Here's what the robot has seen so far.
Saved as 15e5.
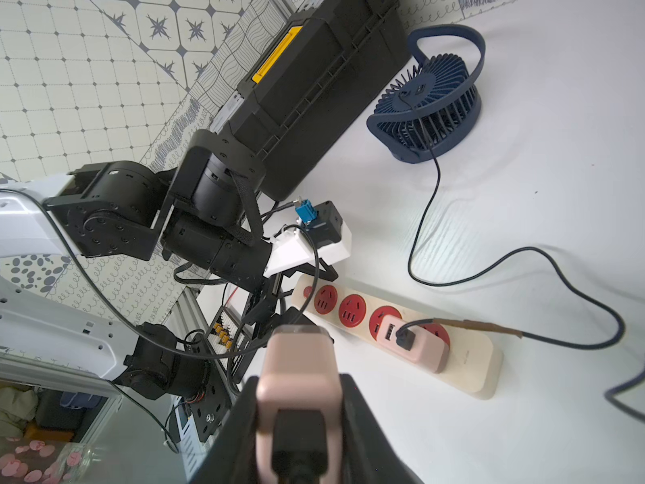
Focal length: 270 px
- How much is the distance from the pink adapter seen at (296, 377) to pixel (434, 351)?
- 7.7 inches
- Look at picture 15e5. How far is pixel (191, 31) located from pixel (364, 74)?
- 16.5 inches
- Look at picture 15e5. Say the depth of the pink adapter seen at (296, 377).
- 3.1 inches
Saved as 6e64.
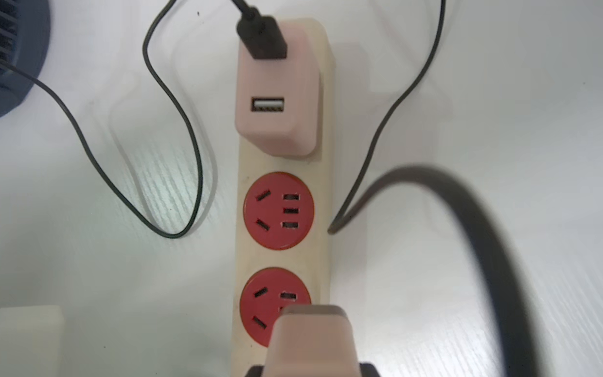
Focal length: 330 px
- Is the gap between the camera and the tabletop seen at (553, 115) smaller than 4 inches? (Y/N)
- N
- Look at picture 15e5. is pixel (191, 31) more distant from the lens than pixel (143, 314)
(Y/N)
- N
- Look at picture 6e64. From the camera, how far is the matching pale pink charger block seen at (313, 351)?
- 3.2 inches
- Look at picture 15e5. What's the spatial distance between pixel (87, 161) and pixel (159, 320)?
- 16.3 inches
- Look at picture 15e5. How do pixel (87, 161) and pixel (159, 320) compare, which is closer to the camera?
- pixel (87, 161)
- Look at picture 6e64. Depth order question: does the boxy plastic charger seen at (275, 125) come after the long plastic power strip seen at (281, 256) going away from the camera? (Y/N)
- N
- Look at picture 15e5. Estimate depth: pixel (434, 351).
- 9.4 inches
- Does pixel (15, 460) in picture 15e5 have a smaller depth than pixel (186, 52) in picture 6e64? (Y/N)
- N
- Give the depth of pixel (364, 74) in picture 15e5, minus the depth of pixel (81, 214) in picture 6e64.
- 11.0 inches
